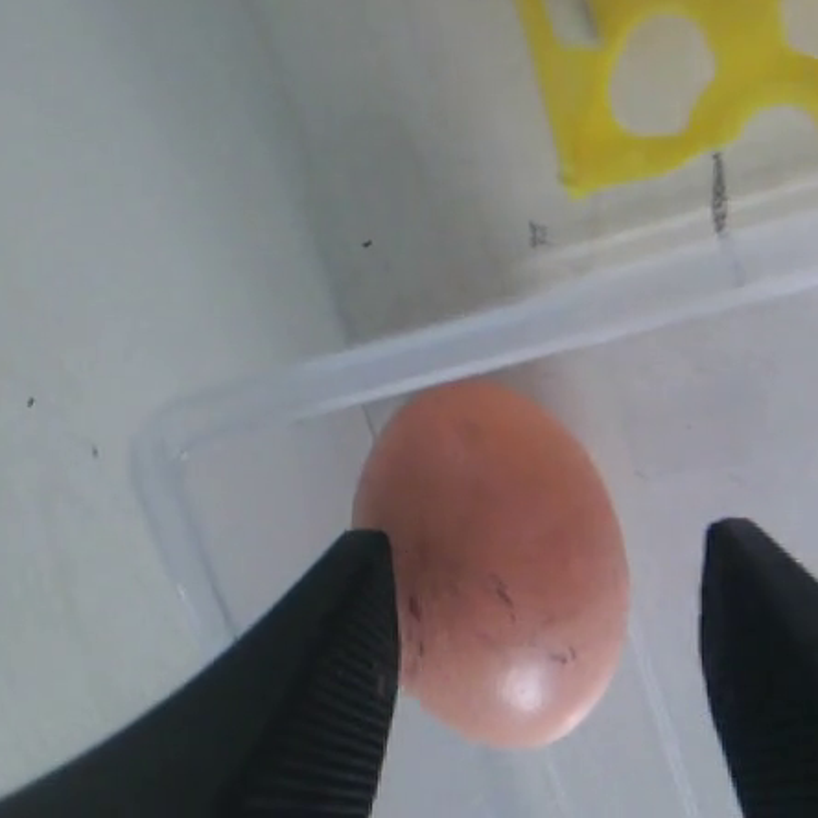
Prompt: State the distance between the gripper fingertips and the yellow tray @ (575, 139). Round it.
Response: 0.07 m

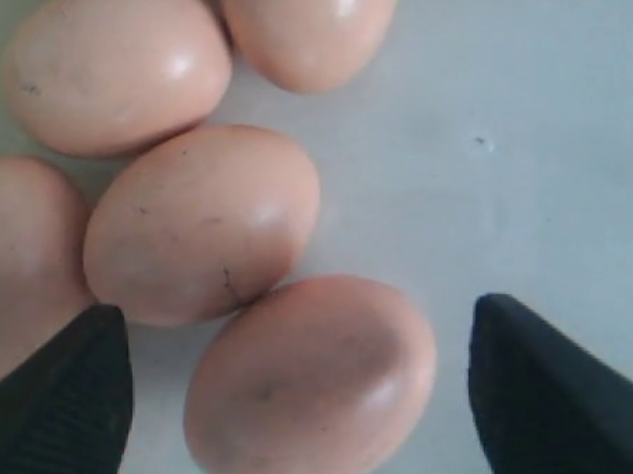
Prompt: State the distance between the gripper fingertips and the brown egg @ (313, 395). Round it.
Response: 0.02 m

